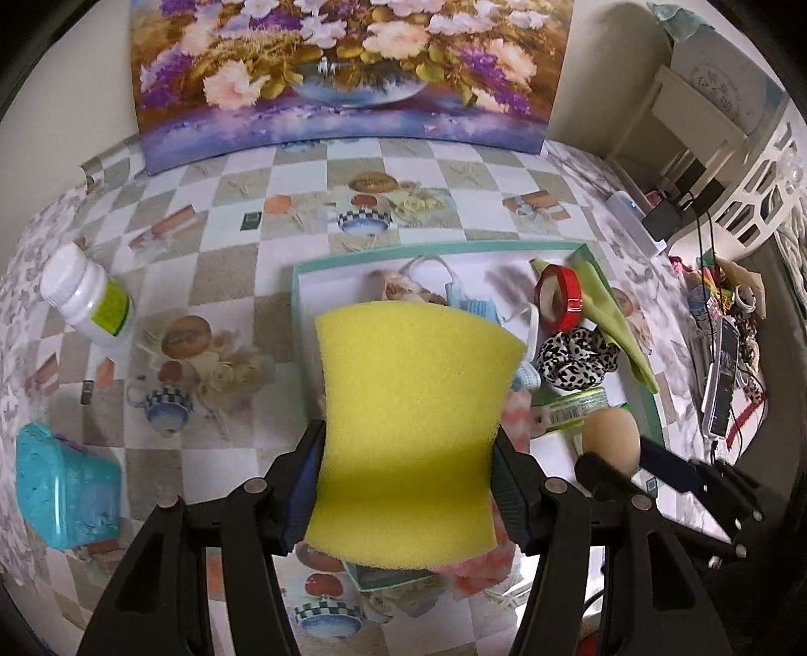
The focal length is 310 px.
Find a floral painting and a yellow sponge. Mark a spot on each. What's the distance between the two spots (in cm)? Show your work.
Floral painting: pixel (391, 83), depth ~ 27.8 cm
Yellow sponge: pixel (418, 379), depth ~ 9.7 cm
Gap across the image ~ 33.4 cm
Depth gap = 27.8 - 9.7 = 18.1 cm
Total distance = sqrt(gap across the image**2 + depth gap**2) = sqrt(33.4**2 + 18.1**2) = 38.0 cm
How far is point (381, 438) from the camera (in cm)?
9.3
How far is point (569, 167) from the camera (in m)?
0.392
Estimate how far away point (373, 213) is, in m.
0.283
